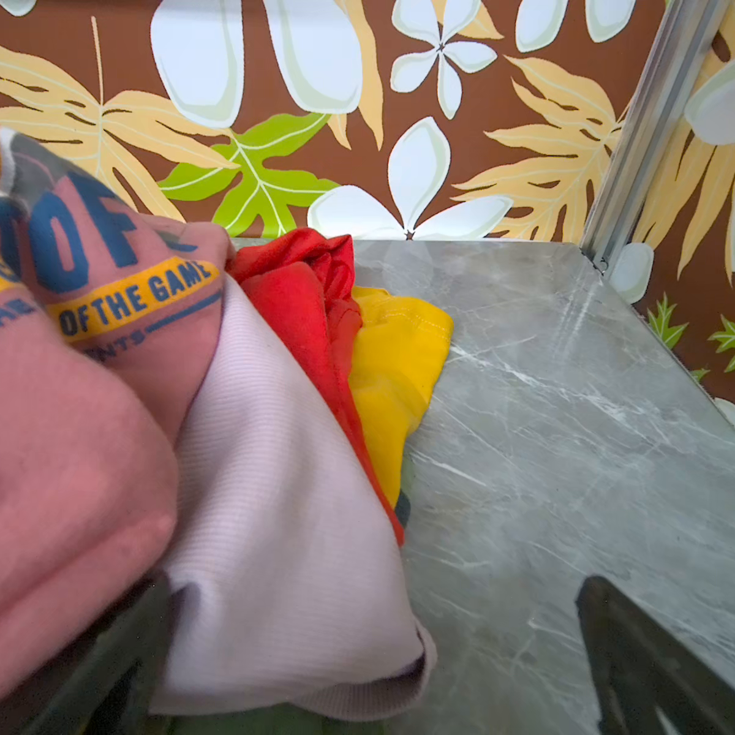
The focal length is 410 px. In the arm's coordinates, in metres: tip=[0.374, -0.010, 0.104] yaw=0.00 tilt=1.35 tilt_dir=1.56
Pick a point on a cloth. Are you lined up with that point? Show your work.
Cloth: pixel (296, 274)
Going straight down, the gripper lands at: (358, 718)
Gap right in the picture ≈ -0.034 m
Gap up in the picture ≈ 0.146 m
Picture right, in the arm's axes = (cos(yaw), sin(yaw)) = (cos(0.00), sin(0.00)) = (1.000, 0.000)
Picture up, in the arm's axes = (-sin(yaw), cos(yaw)) = (0.000, 1.000)
Move = gap right × picture right + gap up × picture up = -0.034 × (1.000, 0.000) + 0.146 × (0.000, 1.000) = (-0.034, 0.146) m
Goal = tip + move = (0.374, -0.010) + (-0.034, 0.146) = (0.340, 0.136) m
Distance to move = √((-0.034)² + 0.146²) = 0.150 m
Lined up (within 0.02 m)? 0.150 ≥ 0.02, so no
